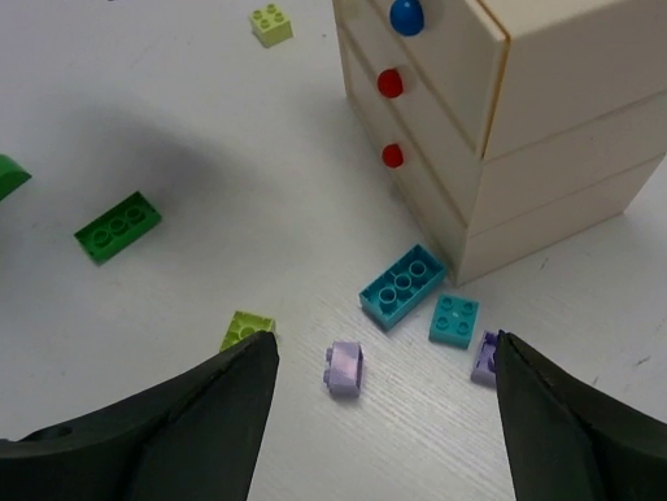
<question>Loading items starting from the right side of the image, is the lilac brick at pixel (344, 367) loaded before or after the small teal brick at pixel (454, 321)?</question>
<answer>after</answer>
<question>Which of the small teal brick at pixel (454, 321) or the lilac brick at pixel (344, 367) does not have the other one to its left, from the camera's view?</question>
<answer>the lilac brick</answer>
